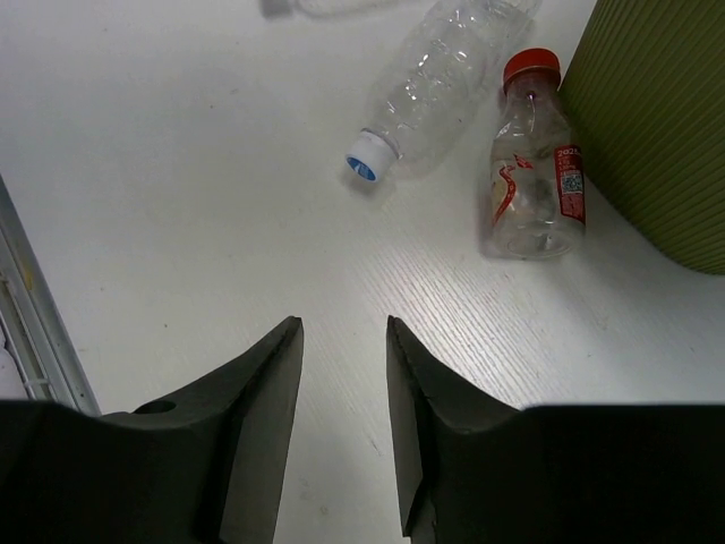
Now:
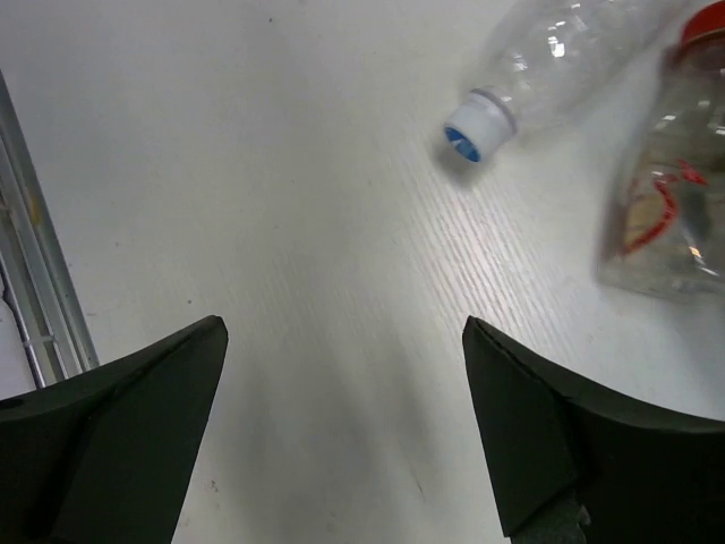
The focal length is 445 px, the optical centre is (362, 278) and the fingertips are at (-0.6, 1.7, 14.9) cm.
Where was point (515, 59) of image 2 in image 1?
[389, 105]
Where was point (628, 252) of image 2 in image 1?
[495, 223]
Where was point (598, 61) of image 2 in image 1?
[447, 101]
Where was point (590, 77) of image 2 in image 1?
[444, 113]
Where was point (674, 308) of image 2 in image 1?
[546, 266]
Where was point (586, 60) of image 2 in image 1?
[439, 101]
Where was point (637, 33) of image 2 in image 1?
[469, 80]
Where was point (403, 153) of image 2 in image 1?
[322, 185]
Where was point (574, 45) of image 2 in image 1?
[429, 91]
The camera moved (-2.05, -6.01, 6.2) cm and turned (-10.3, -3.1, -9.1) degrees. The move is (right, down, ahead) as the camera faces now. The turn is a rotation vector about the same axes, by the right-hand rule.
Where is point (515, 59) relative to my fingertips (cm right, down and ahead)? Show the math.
Same point in image 1: (389, 105)
Lens distortion: small
Without the rotation = (389, 105) rotated by (10.3, 3.1, 9.1) degrees = (453, 13)
Shift in x = 453 − 515 = -62 px
Pixels from centre = 453 − 362 = 91 px
Depth = (focal length × move right − pixels from centre × move ahead) ÷ shift = (445 × (-2.05) − 91 × 6.2) ÷ (-62) = (-912.25 − 564.2) ÷ (-62) = -1476.45 ÷ (-62) = 23.8 cm
Right of the camera ≈ 8.3 cm
Down from the camera ≈ -11.9 cm
Offset = (right, down, depth) − fingertips = (8.3, -11.9, 23.8) − (-0.6, 1.7, 14.9) = (8.9, -13.6, 8.9) cm
Would closing now pinch that exact spot? no
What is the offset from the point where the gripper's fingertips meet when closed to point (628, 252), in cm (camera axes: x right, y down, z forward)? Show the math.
Same point in image 1: (495, 223)
Lens distortion: small
Without the rotation = (495, 223) rotated by (10.3, 3.1, 9.1) degrees = (541, 163)
Shift in y = 163 − 252 = -89 px
Pixels from centre = 163 − 278 = -115 px
Depth = (focal length × move down − pixels from centre × move ahead) ÷ shift = (445 × (-6.01) − (-115) × 6.2) ÷ (-89) = (-2674.45 − (-713)) ÷ (-89) = -1961.45 ÷ (-89) = 22.0 cm
Right of the camera ≈ 13.3 cm
Down from the camera ≈ -1.3 cm
Offset = (right, down, depth) − fingertips = (13.3, -1.3, 22.0) − (-0.6, 1.7, 14.9) = (13.9, -3.0, 7.1) cm
Would closing now pinch that exact spot? no
